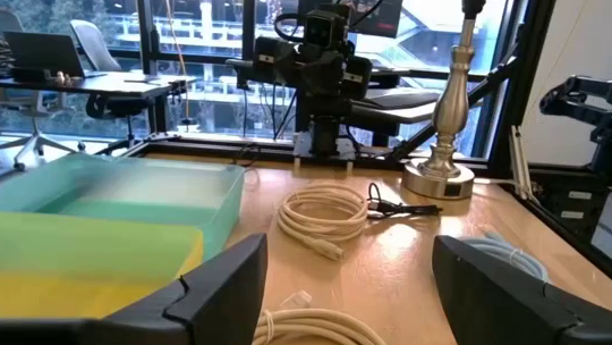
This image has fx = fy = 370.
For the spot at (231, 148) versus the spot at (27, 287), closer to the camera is the spot at (27, 287).
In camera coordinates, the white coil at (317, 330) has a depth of 12 inches.
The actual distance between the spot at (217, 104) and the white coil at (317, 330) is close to 127 inches.
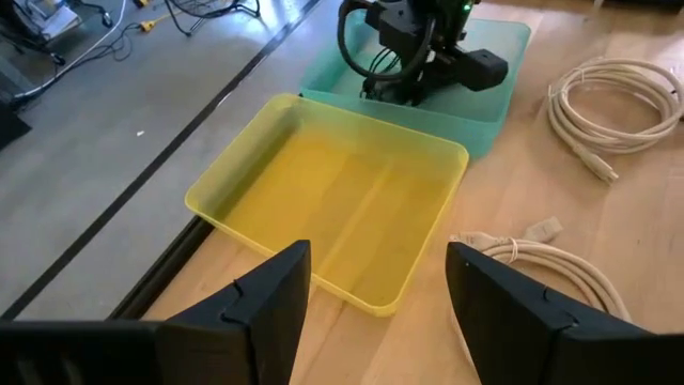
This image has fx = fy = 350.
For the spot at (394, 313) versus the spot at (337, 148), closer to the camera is the spot at (394, 313).
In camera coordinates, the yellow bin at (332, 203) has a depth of 16 inches.
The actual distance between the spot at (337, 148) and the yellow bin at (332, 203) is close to 3 inches.
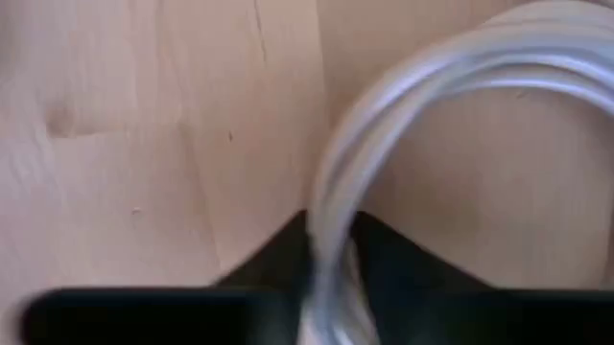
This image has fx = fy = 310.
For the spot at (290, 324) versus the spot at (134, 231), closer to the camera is the spot at (290, 324).
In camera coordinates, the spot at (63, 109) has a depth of 4 inches.
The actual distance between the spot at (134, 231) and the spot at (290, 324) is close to 3 inches.
